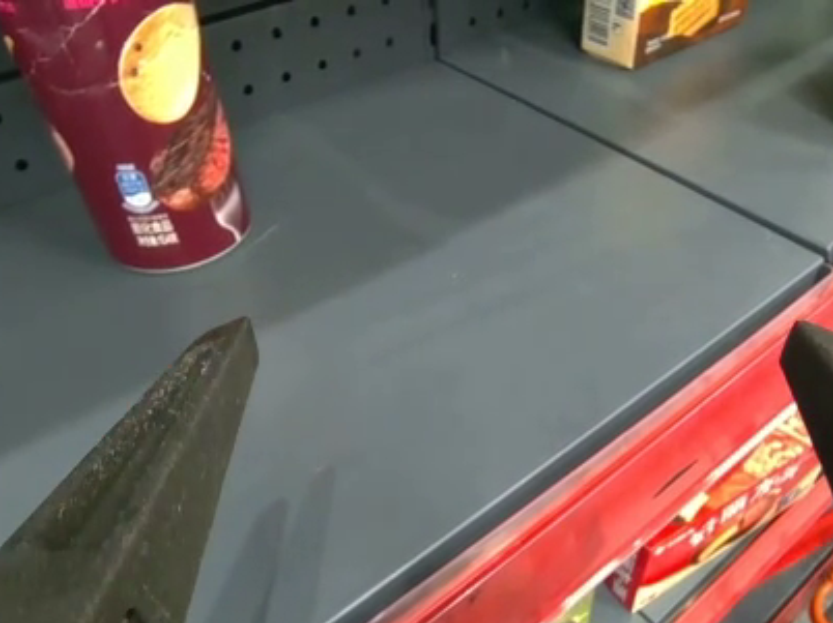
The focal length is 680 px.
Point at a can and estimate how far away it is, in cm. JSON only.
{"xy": [108, 52], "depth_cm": 24.3}
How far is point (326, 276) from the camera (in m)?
0.316
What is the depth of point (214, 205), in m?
0.306
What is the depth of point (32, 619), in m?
0.068
